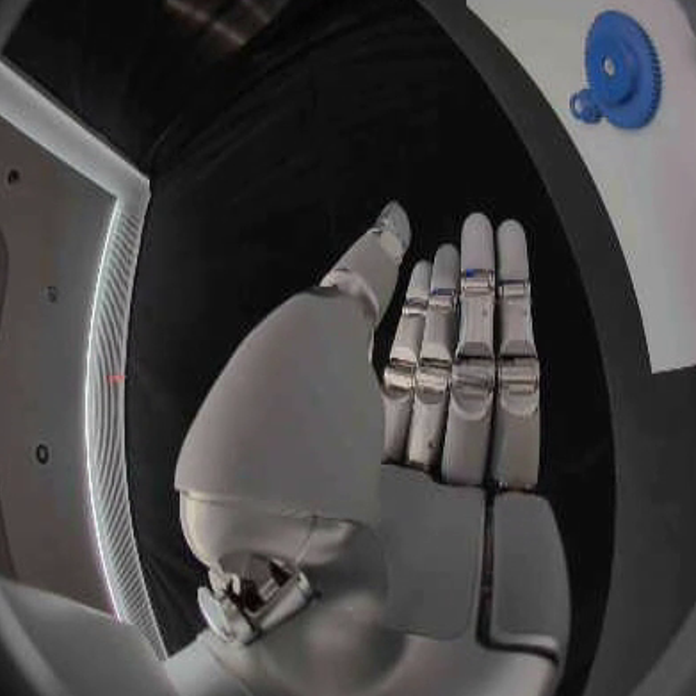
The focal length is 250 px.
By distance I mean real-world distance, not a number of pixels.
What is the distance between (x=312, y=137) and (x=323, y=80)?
0.215 metres

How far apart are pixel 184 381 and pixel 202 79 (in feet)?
3.950

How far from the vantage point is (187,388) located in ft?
2.829

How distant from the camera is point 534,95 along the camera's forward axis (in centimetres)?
12.7

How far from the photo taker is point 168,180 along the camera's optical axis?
1076 mm

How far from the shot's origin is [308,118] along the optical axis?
29.17 inches

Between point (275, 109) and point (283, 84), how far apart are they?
13.0 cm

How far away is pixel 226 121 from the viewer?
92.1 centimetres

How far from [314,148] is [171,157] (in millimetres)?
1131

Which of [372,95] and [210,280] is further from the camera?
[210,280]

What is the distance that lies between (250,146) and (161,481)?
1312 millimetres

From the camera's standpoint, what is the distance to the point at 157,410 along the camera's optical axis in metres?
0.943

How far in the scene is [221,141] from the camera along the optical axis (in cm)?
91.8

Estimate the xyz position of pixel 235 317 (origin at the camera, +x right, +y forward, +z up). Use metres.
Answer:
(-0.390, 0.780, 0.080)

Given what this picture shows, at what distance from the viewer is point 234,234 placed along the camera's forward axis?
821 mm

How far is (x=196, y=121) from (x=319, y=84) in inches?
32.74

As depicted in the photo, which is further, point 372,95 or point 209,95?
point 209,95

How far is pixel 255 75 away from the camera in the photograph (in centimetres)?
84.8

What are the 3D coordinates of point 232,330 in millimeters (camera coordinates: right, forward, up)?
(-401, 777, 45)

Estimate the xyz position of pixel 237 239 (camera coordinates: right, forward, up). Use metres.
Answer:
(-0.418, 0.811, 0.321)

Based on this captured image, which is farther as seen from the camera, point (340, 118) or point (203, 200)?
point (203, 200)
